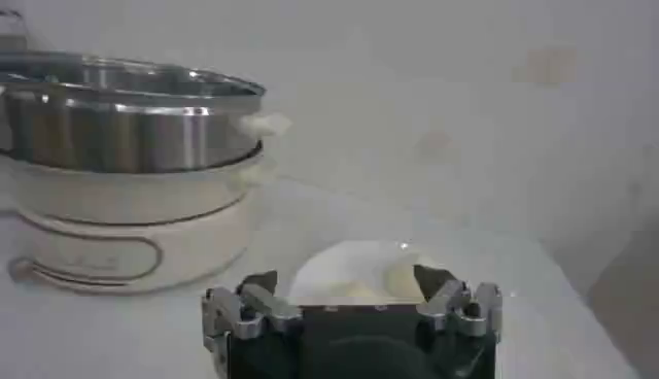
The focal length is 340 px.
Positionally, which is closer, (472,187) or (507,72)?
(507,72)

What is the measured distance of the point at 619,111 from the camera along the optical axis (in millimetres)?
594

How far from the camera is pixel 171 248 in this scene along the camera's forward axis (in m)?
0.365

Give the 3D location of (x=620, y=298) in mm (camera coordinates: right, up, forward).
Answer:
(604, -217, 694)

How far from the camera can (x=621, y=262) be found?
2.207ft

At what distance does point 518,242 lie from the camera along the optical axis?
703 mm

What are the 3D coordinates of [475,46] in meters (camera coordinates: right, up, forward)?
(0.260, 0.267, 0.603)

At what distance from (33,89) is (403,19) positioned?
0.559 m

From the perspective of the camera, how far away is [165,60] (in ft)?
2.401

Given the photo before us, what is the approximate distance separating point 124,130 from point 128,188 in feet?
0.187

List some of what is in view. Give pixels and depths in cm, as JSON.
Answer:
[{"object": "pot", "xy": [124, 108], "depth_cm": 29.1}, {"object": "plate", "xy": [355, 270], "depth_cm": 49.2}, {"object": "bun", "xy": [403, 276], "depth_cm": 49.1}]

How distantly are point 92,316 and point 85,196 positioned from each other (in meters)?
0.142

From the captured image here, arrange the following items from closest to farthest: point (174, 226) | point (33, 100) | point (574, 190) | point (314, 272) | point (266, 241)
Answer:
point (33, 100), point (174, 226), point (314, 272), point (266, 241), point (574, 190)

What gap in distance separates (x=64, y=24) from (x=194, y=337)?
807 millimetres

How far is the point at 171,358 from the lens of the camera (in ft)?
1.069

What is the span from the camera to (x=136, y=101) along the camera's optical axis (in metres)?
0.294

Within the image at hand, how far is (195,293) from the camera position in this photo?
0.419 meters

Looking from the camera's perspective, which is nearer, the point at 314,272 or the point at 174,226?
the point at 174,226
